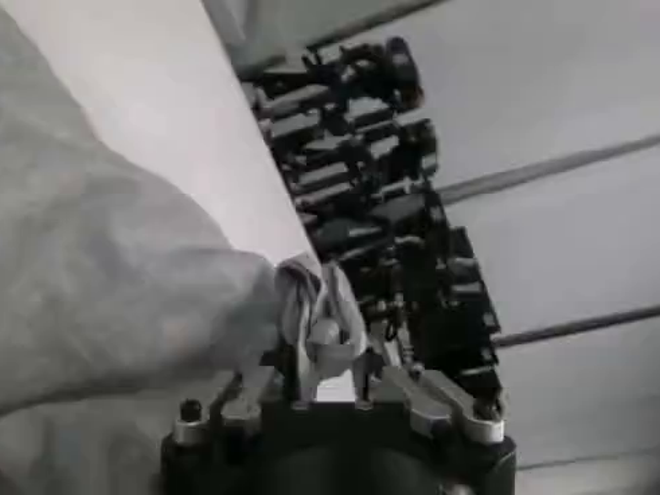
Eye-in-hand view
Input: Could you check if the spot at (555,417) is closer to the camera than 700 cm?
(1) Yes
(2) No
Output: (1)
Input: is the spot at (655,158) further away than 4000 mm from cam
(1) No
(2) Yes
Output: (1)
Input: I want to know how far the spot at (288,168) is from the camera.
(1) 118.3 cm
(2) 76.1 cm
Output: (1)
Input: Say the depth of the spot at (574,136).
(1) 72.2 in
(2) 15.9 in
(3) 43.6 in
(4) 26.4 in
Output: (1)
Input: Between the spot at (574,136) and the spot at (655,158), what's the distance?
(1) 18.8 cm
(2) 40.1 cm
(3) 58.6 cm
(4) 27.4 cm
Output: (2)
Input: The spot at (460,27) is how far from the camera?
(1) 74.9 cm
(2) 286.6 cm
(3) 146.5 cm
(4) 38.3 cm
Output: (3)
